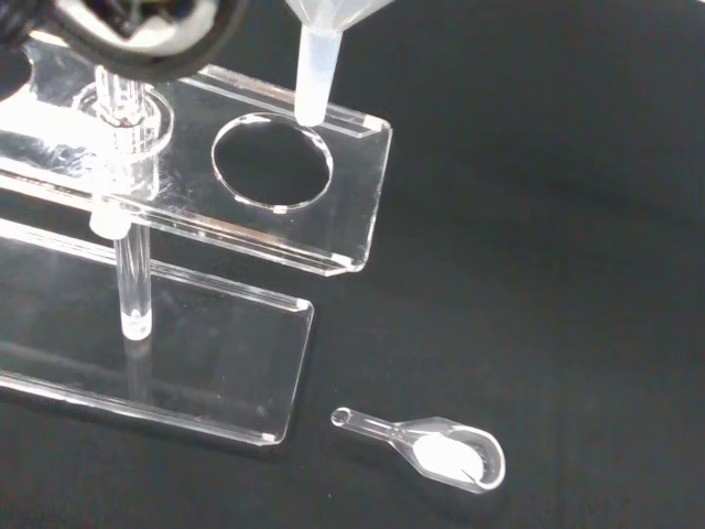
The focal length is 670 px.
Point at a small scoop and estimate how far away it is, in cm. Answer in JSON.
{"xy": [441, 450], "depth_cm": 40.6}
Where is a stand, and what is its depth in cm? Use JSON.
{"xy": [275, 209], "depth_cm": 24.5}
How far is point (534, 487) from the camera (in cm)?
41.6
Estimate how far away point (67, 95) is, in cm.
25.2
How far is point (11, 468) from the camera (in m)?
0.352
